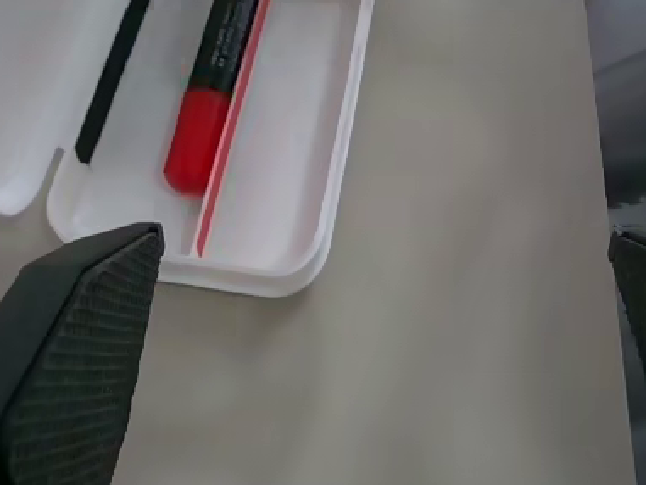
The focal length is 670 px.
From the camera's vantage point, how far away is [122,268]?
3.42 inches

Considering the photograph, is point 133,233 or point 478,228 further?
point 478,228

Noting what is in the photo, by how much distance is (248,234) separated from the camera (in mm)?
219

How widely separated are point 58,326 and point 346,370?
0.15 metres

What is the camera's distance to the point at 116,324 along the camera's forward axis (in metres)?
0.08

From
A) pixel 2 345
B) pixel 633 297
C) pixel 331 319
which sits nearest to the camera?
pixel 2 345

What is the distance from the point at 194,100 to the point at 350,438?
0.397 feet

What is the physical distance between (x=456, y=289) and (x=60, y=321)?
0.546ft

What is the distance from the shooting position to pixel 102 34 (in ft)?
0.76

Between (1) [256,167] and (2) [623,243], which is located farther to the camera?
(1) [256,167]

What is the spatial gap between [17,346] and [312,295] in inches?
6.19

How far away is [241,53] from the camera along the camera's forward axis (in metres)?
0.24

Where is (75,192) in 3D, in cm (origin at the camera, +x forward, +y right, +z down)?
(21.9, -8.0, -1.6)

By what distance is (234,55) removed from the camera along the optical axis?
234 mm

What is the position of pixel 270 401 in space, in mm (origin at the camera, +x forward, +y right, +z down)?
(207, -16, 48)

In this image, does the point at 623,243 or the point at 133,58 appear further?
the point at 133,58

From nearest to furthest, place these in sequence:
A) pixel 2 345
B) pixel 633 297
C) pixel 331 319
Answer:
pixel 2 345 < pixel 633 297 < pixel 331 319

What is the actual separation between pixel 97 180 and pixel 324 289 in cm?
8.4

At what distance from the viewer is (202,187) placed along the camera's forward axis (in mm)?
222

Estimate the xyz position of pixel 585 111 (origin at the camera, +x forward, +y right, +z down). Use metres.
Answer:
(0.247, 0.099, -0.050)

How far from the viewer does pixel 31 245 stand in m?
0.22

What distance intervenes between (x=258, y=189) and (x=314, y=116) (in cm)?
3.4

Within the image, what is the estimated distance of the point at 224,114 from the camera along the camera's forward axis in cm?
22.8
